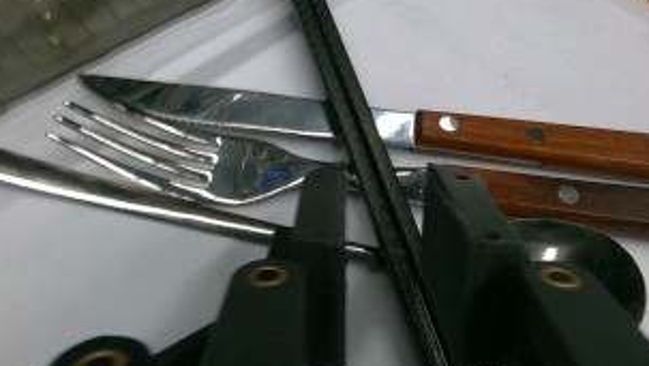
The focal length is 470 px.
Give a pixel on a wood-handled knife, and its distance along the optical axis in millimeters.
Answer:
[405, 127], 145 millimeters

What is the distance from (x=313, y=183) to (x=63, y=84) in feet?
0.352

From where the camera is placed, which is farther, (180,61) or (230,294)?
(180,61)

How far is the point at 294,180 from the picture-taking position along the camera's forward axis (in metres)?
0.137

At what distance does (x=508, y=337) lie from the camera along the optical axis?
7.5cm

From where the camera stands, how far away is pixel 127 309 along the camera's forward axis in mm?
120

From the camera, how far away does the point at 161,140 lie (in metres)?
0.143

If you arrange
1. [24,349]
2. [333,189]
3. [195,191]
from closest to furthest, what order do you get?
1. [333,189]
2. [24,349]
3. [195,191]

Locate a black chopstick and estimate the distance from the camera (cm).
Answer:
[363,142], 13.9 cm

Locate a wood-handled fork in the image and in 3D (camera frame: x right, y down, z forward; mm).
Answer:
[245, 168], at (-23, -4, 139)

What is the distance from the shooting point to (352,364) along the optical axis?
0.378ft

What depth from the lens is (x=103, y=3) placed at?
0.484 ft

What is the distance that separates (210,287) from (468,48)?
0.414ft

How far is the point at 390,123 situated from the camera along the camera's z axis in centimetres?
14.6

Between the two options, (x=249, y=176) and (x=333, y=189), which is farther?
(x=249, y=176)

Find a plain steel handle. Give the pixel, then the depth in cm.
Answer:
(106,193), 13.5 cm

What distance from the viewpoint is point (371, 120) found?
5.59 inches

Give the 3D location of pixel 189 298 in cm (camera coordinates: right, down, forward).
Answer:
(-3.5, 3.0, 12.2)

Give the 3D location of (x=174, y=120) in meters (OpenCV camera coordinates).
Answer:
(-0.046, -0.019, 0.145)

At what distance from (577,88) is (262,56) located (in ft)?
0.380

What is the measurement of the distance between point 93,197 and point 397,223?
0.086 meters
